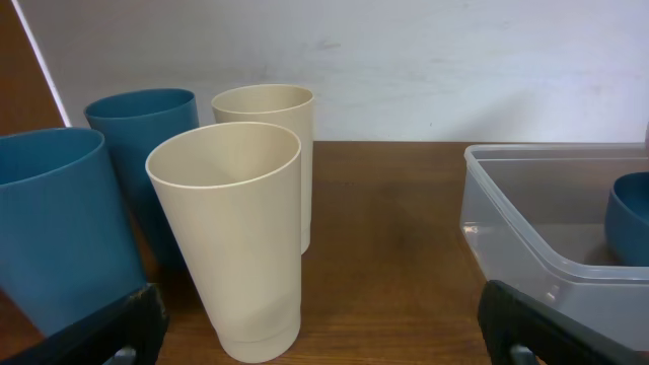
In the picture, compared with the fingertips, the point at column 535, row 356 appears lower.
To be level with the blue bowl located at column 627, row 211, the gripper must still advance 17.7 cm.
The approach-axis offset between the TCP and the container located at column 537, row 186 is 26.4 cm.
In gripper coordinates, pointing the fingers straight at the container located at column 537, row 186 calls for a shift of 24.2 cm to the right and 9.5 cm down.
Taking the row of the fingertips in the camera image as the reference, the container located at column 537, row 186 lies above it.
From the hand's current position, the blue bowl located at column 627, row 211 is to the right.
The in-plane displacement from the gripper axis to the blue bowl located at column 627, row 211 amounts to 26.6 cm to the right and 7.6 cm down.
